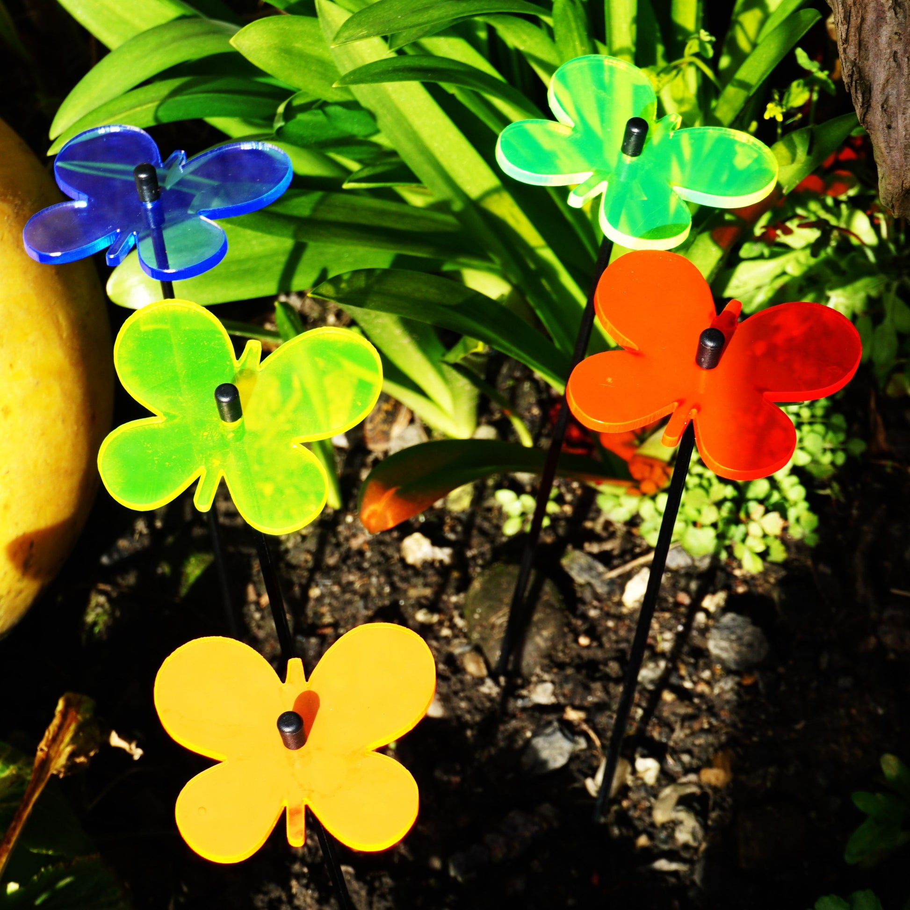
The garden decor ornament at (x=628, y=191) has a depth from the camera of 45.6 cm.
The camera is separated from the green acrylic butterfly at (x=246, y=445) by 44.5 cm.
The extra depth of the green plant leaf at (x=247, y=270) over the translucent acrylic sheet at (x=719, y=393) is 17.9 cm.
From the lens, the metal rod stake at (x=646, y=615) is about 50.9 cm away.
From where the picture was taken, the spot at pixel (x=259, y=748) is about 44.1 cm away.
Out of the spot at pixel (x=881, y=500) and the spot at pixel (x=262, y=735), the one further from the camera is the spot at pixel (x=881, y=500).
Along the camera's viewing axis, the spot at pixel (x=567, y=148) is 46.5 cm out.
